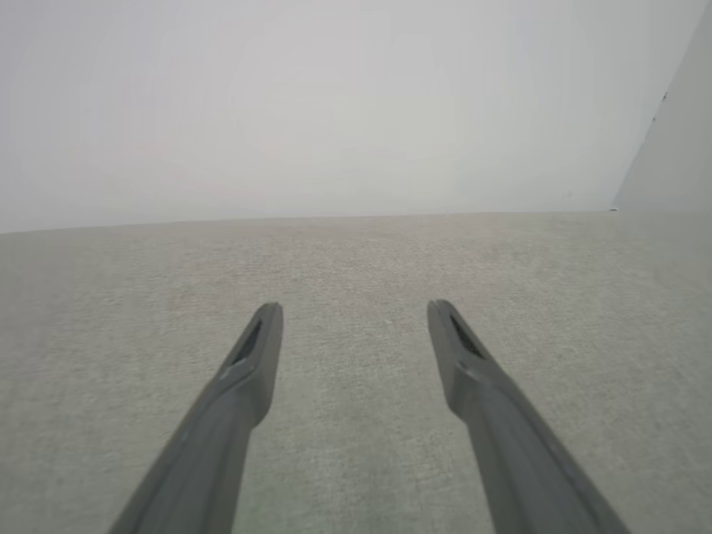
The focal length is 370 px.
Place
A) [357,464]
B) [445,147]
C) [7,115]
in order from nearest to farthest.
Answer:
[357,464], [7,115], [445,147]

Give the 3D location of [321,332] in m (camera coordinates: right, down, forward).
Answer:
(-0.022, 0.041, 0.231)

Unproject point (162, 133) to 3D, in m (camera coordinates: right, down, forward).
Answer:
(-0.245, -0.169, 0.454)

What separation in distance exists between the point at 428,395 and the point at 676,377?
156 mm

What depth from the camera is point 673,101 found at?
593 millimetres

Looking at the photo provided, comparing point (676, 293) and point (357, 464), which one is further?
point (676, 293)

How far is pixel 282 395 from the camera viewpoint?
0.631 ft

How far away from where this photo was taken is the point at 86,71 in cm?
39.7

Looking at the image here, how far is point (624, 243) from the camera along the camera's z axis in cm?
35.4

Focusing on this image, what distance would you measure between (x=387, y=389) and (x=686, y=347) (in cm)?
20.7

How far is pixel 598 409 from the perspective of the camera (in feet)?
0.639

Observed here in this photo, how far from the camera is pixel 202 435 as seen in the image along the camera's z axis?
6.7cm

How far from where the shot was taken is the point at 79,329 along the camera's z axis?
228 mm

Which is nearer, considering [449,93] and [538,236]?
[538,236]

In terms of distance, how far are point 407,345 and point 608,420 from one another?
11.2 centimetres

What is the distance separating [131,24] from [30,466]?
43.1cm

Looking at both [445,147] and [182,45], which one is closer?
[182,45]

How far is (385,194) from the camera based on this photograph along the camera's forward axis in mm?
576

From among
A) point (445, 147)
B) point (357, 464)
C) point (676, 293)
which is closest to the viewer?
point (357, 464)

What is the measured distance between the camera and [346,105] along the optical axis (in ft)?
1.593

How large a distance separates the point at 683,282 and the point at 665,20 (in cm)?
47.8

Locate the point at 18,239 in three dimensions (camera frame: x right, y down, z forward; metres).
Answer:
(-0.309, -0.025, 0.325)

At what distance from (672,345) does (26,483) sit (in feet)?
1.193
